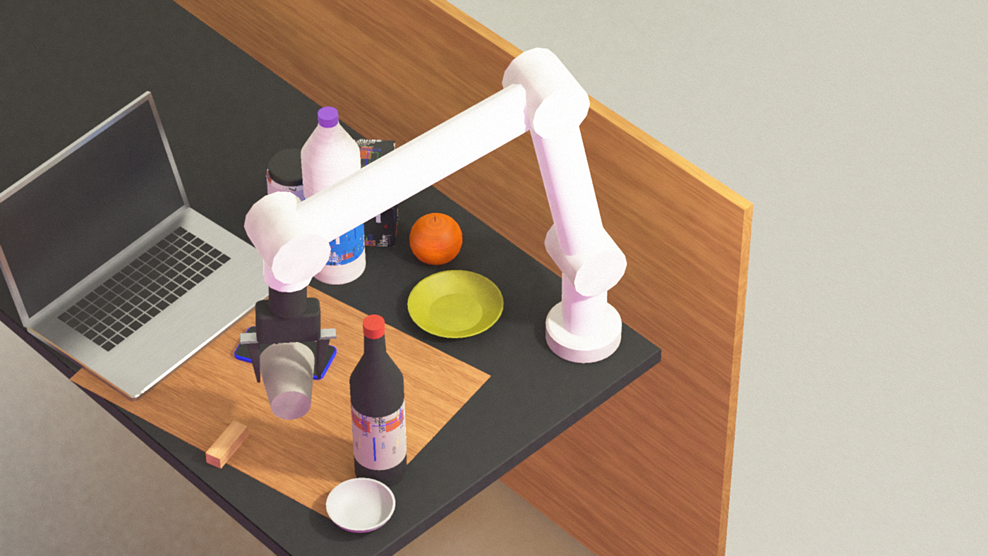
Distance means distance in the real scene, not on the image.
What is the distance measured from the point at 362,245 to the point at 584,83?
5.687ft

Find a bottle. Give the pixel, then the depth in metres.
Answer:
[377,410], 3.942 metres

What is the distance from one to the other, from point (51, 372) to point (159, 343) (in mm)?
1195

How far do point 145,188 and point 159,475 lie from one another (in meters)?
0.962

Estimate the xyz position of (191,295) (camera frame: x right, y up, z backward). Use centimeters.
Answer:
(-46.2, -2.6, -432.3)

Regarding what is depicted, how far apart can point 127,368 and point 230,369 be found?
0.501 ft

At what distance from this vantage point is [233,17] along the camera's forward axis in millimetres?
5062

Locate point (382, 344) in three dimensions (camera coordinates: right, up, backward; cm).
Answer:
(-15.3, -9.2, -389.1)

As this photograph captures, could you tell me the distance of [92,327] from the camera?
14.019ft

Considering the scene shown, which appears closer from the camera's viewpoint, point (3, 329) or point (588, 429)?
point (588, 429)

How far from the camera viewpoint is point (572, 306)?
4.186 metres

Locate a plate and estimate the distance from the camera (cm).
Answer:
(455, 303), 431.9 cm

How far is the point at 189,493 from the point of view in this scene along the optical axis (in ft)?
16.972

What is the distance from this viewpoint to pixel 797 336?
17.882 feet

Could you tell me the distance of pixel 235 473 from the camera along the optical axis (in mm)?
4081

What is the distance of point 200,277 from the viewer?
14.268 ft

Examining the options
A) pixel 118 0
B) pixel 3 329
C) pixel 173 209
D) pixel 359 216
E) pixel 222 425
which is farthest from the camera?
pixel 3 329

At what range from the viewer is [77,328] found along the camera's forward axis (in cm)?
427.2
